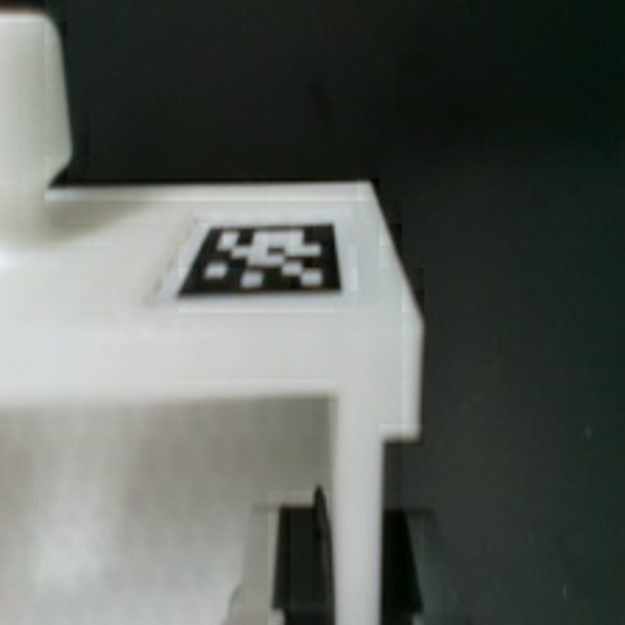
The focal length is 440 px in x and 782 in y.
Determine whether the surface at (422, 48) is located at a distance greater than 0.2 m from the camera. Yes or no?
no

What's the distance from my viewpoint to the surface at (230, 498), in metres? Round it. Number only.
0.08

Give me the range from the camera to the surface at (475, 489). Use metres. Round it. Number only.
0.12

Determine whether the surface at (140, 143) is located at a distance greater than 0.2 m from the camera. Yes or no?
no

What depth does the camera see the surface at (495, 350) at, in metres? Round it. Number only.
0.11

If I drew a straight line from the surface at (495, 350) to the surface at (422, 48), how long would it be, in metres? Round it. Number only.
0.04

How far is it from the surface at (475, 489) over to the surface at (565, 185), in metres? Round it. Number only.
0.05

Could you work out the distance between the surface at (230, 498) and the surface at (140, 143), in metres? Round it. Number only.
0.05

